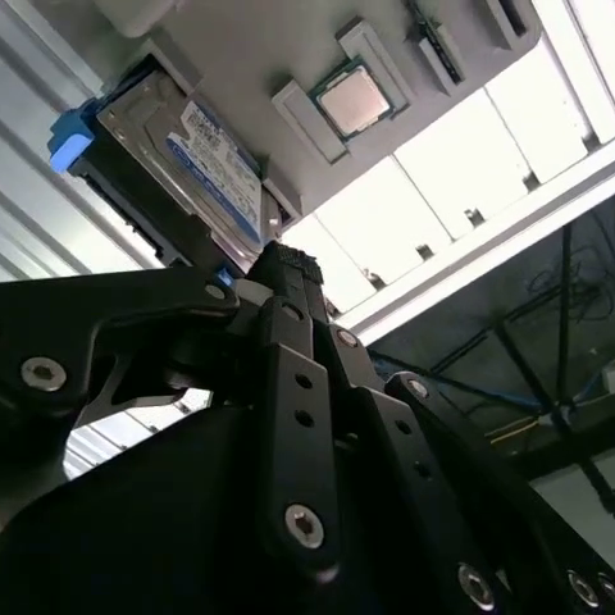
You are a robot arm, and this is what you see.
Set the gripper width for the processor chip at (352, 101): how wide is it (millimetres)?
32
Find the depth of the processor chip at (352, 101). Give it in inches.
11.4
